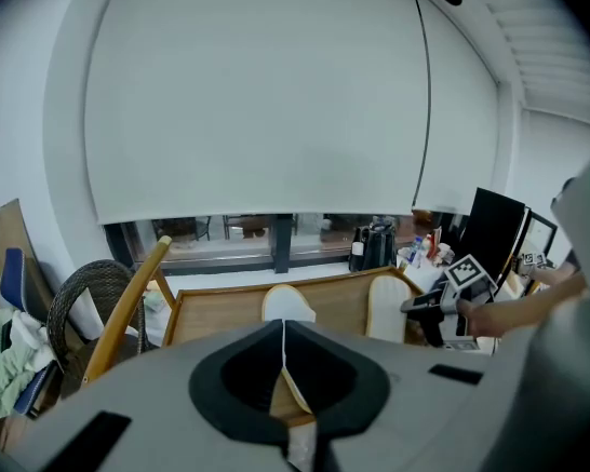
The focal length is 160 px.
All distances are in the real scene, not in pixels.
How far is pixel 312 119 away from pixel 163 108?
582 mm

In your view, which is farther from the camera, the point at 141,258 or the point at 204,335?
the point at 141,258

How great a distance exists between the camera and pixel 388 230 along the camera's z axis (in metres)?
0.884

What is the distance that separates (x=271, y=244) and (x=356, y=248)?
1.585 ft

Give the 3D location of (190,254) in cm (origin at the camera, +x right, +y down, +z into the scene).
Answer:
(-65.5, 11.4, 91.1)

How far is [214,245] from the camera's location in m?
1.032

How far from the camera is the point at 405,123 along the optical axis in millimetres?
708

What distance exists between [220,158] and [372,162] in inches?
27.27

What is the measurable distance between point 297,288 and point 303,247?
701 millimetres

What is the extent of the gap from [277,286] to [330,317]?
145mm

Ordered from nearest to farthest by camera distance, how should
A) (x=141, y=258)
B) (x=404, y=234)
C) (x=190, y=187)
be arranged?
1. (x=190, y=187)
2. (x=141, y=258)
3. (x=404, y=234)

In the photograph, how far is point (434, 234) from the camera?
1.144 m

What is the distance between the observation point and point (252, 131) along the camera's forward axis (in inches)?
21.60

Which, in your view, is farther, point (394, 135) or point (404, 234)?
point (404, 234)

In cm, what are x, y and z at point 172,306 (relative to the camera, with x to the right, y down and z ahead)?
(-27.6, 16.0, 29.5)

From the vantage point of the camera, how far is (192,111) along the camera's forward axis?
1.482ft

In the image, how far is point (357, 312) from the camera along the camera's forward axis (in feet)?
1.197

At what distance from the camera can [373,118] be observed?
25.74 inches

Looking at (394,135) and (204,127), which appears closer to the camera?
(204,127)

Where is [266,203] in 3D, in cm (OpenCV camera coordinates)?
(-12.0, -13.8, 67.9)

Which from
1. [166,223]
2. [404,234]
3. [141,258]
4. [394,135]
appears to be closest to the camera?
[394,135]

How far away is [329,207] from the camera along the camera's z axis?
0.775m

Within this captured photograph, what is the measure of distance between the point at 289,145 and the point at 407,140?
691mm
